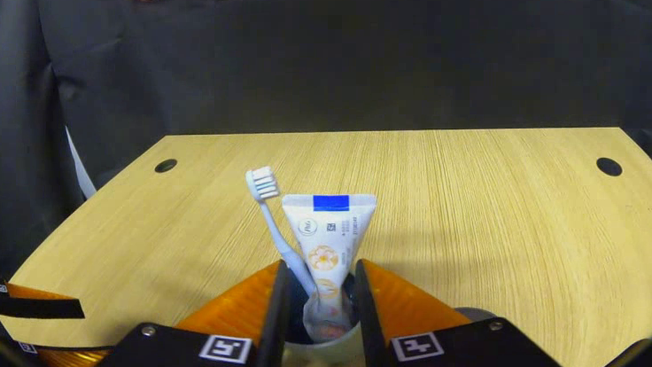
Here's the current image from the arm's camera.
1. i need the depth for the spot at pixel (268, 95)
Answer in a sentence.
Along the camera's viewing axis, the spot at pixel (268, 95) is 0.482 m out.
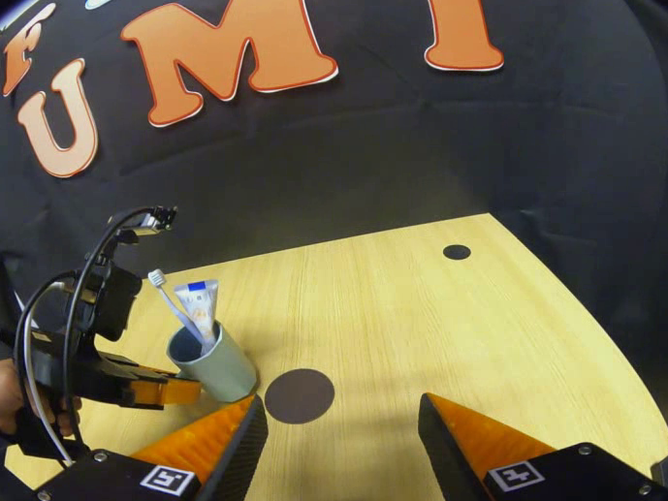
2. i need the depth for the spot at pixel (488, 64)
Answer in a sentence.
Along the camera's viewing axis, the spot at pixel (488, 64) is 0.399 m out.
